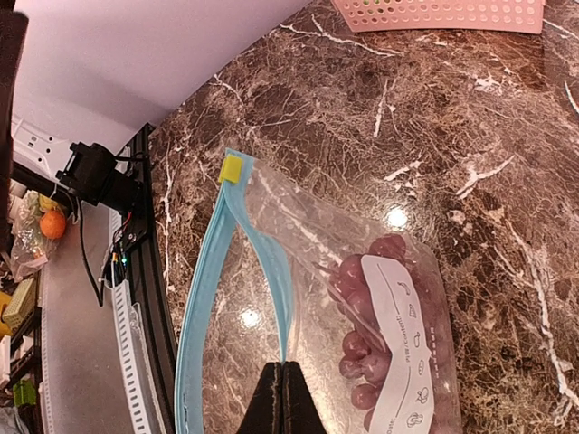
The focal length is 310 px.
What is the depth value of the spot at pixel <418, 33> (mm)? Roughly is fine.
334
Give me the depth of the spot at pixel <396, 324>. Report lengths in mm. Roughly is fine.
144
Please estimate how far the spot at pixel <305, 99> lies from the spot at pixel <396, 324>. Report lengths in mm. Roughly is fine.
322
